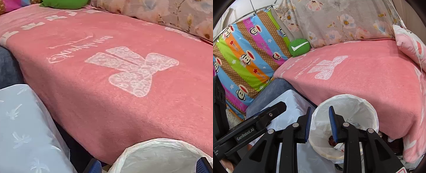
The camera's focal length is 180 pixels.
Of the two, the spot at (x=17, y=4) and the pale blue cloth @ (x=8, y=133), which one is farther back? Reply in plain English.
Of the spot at (x=17, y=4) and the pale blue cloth @ (x=8, y=133), the more distant from the viewpoint is the spot at (x=17, y=4).
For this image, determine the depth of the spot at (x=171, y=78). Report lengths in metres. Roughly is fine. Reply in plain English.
From where the picture was taken, the spot at (x=171, y=78) is about 0.49m away.
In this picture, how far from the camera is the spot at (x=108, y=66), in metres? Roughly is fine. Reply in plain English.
Along the camera's viewing axis, the spot at (x=108, y=66) is 0.51m out.
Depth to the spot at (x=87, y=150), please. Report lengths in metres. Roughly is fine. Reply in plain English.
In camera coordinates, the spot at (x=87, y=150) has a depth of 0.53m.
